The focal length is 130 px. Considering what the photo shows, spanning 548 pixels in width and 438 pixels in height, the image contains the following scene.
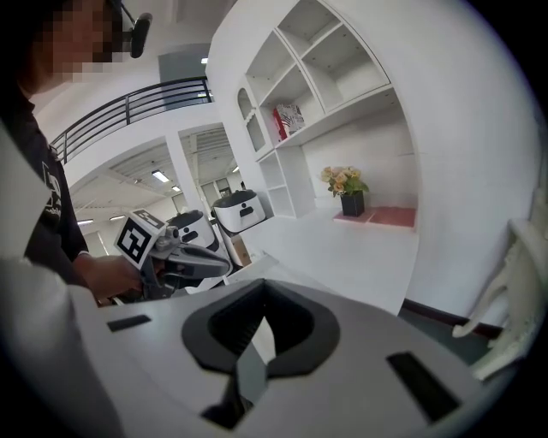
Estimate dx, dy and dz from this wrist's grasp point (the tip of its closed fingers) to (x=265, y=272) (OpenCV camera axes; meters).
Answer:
(-0.009, 0.232, 0.547)

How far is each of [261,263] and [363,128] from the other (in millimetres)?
882

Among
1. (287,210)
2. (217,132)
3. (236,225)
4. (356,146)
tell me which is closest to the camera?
(356,146)

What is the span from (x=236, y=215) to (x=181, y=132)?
1773 mm

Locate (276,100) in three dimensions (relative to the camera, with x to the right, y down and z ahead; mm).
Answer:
(53, -775, 679)

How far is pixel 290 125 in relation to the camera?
715 millimetres

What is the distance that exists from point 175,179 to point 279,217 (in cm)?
439.9

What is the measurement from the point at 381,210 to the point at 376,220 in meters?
0.119

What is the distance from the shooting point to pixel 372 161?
0.538 metres

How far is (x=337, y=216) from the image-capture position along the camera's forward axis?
680mm

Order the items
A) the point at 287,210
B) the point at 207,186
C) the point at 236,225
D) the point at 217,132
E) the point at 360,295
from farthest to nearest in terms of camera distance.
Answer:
the point at 207,186, the point at 217,132, the point at 236,225, the point at 287,210, the point at 360,295

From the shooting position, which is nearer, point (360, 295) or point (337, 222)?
point (360, 295)

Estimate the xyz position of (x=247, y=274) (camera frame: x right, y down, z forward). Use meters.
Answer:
(-0.104, 0.277, 0.612)

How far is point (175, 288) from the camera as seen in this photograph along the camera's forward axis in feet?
0.602

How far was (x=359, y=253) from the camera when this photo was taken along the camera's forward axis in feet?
1.270

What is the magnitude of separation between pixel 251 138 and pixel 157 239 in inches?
40.82

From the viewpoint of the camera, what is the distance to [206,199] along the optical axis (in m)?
4.305

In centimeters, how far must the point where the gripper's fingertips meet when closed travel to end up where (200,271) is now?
13.2

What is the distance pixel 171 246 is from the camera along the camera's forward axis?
0.192 meters

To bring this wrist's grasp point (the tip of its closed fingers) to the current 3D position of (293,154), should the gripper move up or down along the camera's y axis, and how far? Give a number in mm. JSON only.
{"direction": "up", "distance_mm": 510}

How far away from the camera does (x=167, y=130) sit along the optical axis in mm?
1503

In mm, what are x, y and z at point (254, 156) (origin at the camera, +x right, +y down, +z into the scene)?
(-118, -517, 1013)

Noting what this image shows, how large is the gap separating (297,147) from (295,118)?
0.679ft

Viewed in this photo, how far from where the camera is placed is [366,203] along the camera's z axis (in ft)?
2.156

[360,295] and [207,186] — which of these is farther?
[207,186]

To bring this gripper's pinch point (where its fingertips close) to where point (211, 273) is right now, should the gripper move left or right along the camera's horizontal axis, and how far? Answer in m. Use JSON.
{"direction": "left", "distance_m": 0.088}

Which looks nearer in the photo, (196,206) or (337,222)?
(337,222)
